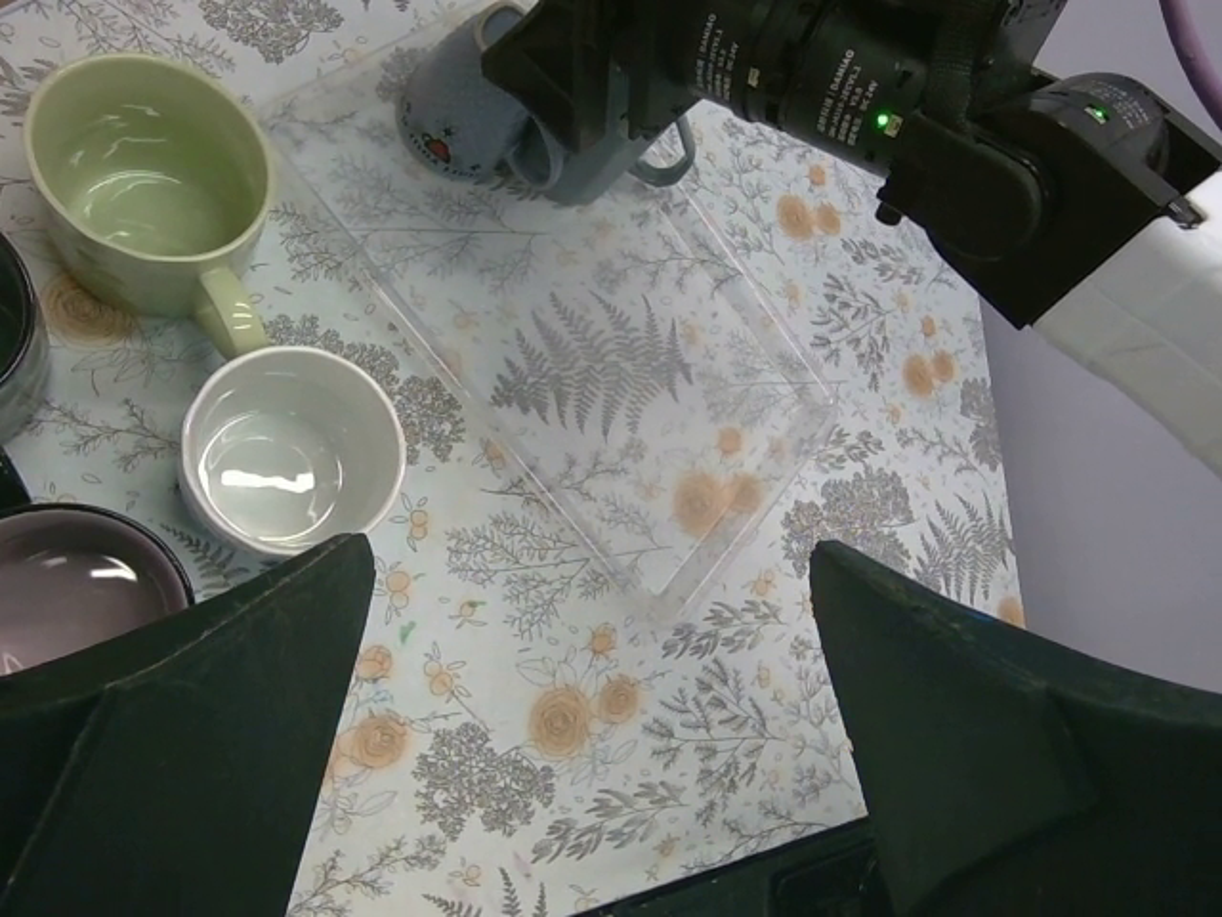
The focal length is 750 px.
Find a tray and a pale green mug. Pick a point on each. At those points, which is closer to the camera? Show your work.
Tray: pixel (617, 352), depth ≈ 50.1 cm
Pale green mug: pixel (149, 163), depth ≈ 34.9 cm
Compare the depths: 34.9 < 50.1
Closer to the camera: pale green mug
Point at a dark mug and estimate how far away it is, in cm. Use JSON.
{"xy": [86, 574], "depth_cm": 33.3}
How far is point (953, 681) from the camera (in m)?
0.090
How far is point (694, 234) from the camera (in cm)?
55.3
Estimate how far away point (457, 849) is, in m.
0.400
